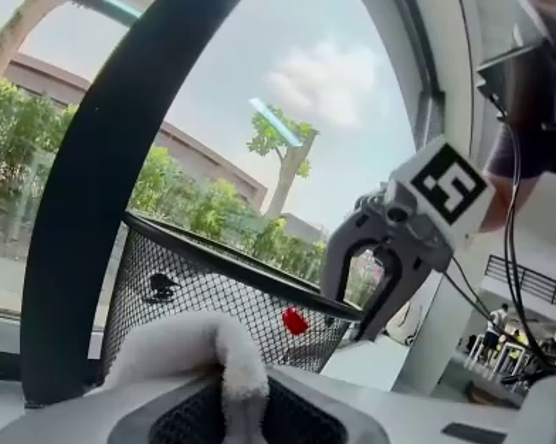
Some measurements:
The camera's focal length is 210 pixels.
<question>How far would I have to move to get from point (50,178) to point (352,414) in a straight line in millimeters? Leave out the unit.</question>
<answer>253</answer>
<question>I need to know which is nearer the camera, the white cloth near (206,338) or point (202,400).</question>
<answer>point (202,400)</answer>
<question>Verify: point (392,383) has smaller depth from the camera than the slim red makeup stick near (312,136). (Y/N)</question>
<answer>not in view</answer>
